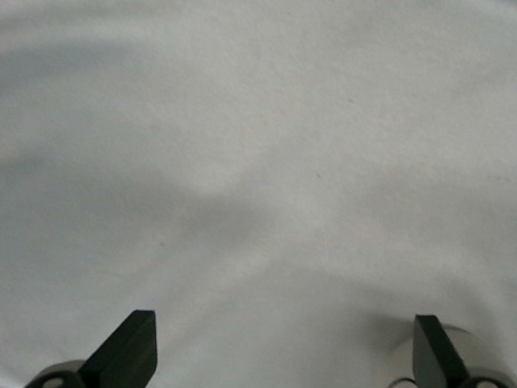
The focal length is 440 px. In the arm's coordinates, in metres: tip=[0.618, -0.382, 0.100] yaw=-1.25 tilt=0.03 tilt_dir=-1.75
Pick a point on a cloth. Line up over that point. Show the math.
Cloth: at (291, 123)
Spot straight below the gripper: (291, 253)
Error right in the image ≈ 0.003 m
Error up in the image ≈ 0.078 m
Image right, in the arm's axes = (cos(yaw), sin(yaw)) = (cos(-1.25), sin(-1.25)) = (0.315, -0.949)
Image up, in the arm's axes = (-sin(yaw), cos(yaw)) = (0.949, 0.315)
Move = error right * image right + error up * image up = 0.003 * (0.315, -0.949) + 0.078 * (0.949, 0.315) = (0.075, 0.022) m
Goal = tip + move = (0.618, -0.382) + (0.075, 0.022) = (0.693, -0.360) m
Length of the move = sqrt(0.075^2 + 0.022^2) = 0.078 m
Lined up before the move (within 0.02 m)? 0.078 >= 0.02, so no
